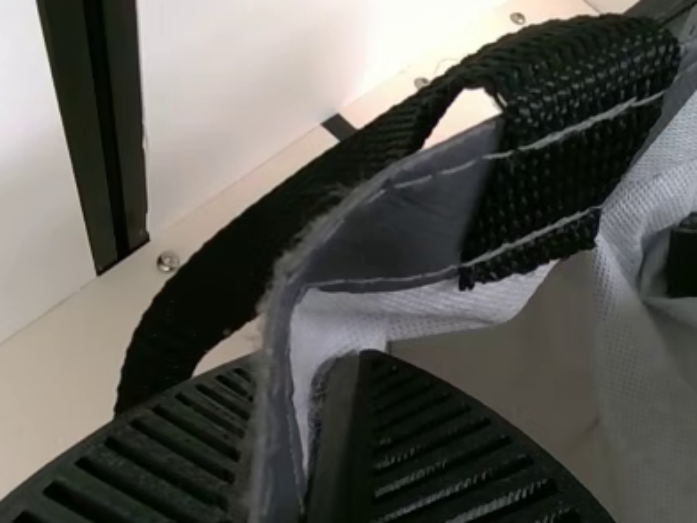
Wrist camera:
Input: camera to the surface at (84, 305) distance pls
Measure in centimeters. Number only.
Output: 38.6
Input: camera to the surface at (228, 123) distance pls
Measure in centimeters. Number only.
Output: 39.6
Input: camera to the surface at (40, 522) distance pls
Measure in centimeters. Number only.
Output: 8.2
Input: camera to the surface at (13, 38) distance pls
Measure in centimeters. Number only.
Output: 24.8
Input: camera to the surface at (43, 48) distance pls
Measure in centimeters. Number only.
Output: 26.1
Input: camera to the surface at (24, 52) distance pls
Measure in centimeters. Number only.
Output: 25.5
